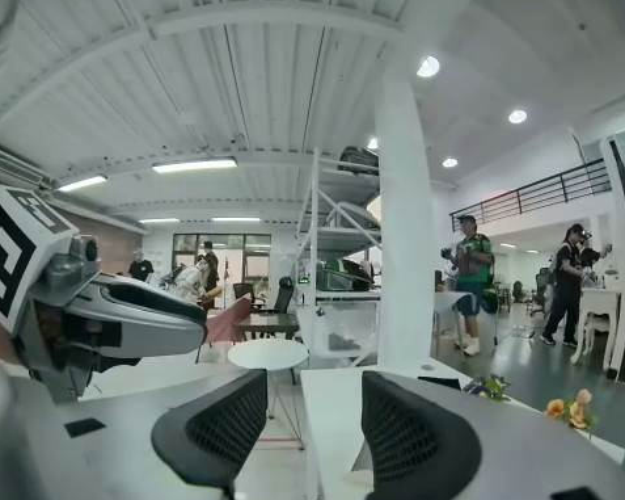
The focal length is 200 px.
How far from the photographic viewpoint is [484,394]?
26.3cm

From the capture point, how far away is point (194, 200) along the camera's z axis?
451.1cm

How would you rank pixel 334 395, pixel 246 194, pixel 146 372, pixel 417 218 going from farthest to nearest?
pixel 246 194, pixel 146 372, pixel 417 218, pixel 334 395

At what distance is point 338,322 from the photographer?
1335 mm

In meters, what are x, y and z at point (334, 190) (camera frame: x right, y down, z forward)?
(0.187, -0.502, 1.671)

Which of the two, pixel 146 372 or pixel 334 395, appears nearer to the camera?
pixel 334 395

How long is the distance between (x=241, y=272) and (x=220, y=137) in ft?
11.769

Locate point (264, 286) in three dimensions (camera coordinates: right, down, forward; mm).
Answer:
(-1312, 975, 5193)

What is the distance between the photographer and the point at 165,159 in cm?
255.0

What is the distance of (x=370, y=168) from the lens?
4.468 feet

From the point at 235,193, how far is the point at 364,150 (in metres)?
3.587

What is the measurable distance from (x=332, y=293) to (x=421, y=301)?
539mm

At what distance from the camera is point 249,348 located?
1.136 m

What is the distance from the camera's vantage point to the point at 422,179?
111.7 cm

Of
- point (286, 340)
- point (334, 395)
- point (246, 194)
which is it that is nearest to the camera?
point (334, 395)

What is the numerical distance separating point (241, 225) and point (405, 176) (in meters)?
4.786

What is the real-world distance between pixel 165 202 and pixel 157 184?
1130mm

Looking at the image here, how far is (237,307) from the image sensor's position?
89.31 inches

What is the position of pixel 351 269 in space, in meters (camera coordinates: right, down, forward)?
(0.268, 0.131, 1.331)

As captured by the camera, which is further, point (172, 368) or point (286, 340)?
point (172, 368)

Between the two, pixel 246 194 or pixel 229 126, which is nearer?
pixel 229 126

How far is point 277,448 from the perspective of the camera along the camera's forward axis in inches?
35.87

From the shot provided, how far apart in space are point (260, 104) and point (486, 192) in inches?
251.39
